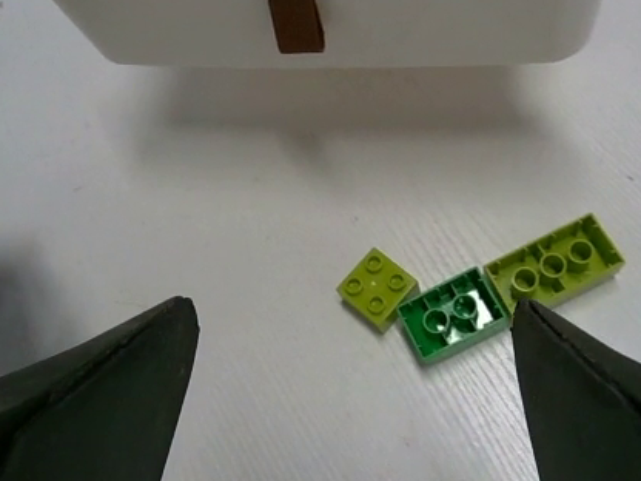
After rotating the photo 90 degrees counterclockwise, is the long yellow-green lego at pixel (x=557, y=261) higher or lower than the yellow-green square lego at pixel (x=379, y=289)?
Higher.
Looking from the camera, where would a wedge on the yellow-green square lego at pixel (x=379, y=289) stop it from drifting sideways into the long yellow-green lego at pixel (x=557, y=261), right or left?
Right.
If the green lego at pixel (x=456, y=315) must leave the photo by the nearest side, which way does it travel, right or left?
Right.
